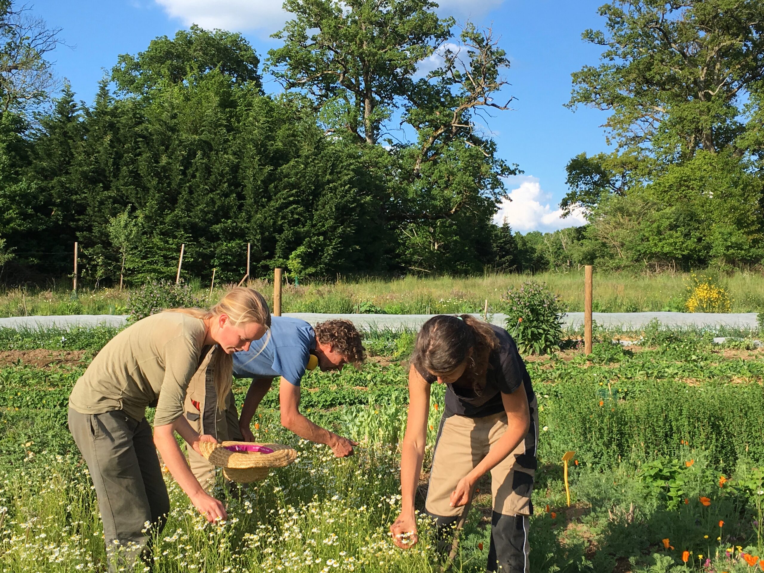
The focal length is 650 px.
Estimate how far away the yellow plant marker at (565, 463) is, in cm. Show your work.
Opposite edges: (571, 450), (566, 505)
Physical size across the view ≈ 28.3 cm
Size in the image = √((571 - 566)² + (505 - 450)²) = 55 px
Depth = focal length × physical size / size in the image = 650 × 28.3 / 55 = 334.5 cm
